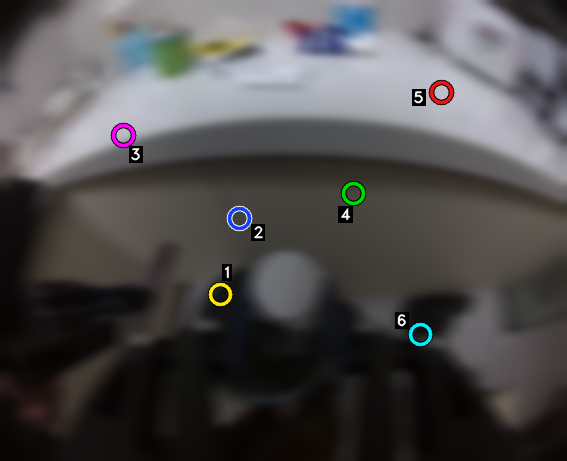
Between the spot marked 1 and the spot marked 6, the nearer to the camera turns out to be the spot marked 1.
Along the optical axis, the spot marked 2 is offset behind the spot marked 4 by 80 mm.
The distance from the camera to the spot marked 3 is 171 mm.
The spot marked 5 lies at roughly 168 mm from the camera.
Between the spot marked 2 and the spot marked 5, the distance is 324 mm.
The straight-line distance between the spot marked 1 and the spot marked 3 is 355 mm.
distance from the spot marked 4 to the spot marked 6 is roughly 808 mm
